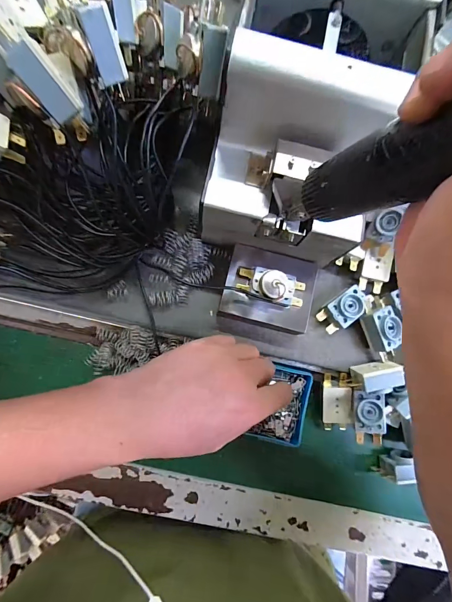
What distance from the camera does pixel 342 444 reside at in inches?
12.91

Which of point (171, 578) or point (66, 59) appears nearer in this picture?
point (66, 59)

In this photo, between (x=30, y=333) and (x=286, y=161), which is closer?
(x=286, y=161)

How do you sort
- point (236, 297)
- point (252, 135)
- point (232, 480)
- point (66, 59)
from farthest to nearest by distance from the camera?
point (232, 480) > point (236, 297) > point (252, 135) > point (66, 59)

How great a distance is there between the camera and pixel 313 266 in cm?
29.8

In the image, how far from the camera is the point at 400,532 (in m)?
0.321

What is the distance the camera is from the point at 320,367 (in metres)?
0.316

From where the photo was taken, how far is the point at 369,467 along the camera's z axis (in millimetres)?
329

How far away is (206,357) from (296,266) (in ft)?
0.419

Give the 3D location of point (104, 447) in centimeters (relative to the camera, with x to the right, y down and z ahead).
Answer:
(-7.5, 9.0, 19.4)

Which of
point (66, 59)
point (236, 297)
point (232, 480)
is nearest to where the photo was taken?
point (66, 59)

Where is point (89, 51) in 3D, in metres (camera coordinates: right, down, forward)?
(-0.081, -0.148, 0.189)

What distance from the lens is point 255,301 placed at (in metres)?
0.289

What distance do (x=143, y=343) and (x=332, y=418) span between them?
0.652 ft

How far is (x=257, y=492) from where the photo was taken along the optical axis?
0.313 meters

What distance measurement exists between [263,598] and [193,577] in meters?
0.060

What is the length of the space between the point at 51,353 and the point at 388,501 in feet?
1.218

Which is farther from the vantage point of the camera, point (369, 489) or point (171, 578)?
point (369, 489)

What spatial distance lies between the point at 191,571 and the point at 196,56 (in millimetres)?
400

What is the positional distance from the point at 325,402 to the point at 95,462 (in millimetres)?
215

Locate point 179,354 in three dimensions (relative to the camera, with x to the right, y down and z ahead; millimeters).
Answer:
(-33, 39, 231)

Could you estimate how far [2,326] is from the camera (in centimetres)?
31.6

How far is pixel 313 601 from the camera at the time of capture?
0.257m
